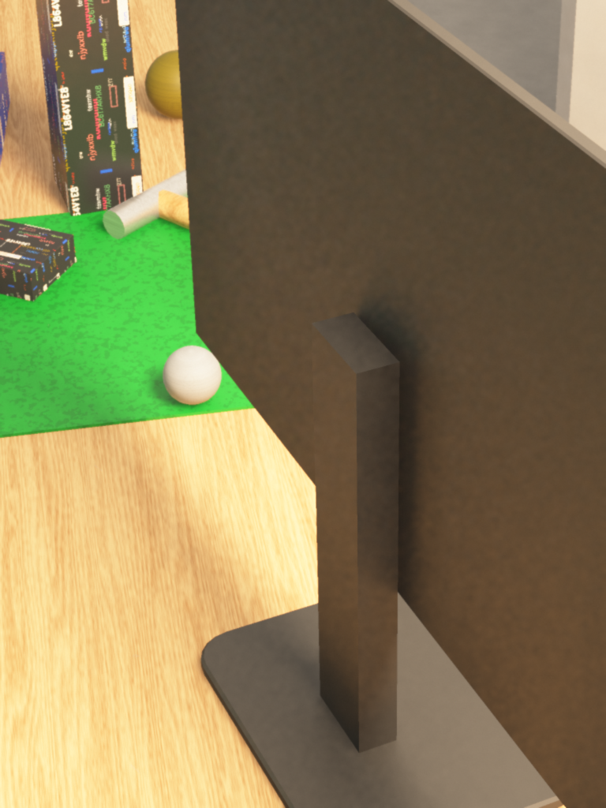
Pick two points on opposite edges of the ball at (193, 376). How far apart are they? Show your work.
True size ≈ 4.4 cm
Endpoints: (171, 354), (212, 395)
Size in the image = sqrt((212 - 171)^2 + (395 - 354)^2) = 58 px
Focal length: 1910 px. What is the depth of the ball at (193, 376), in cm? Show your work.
Distance = focal length * true size / size in the image = 1910 * 4.4 / 58 = 144.9 cm
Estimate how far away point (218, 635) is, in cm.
122.4
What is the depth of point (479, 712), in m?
1.16
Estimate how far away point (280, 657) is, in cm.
120.5
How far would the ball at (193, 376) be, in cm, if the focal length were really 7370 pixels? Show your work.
Distance = focal length * true size / size in the image = 7370 * 4.4 / 58 = 559.1 cm
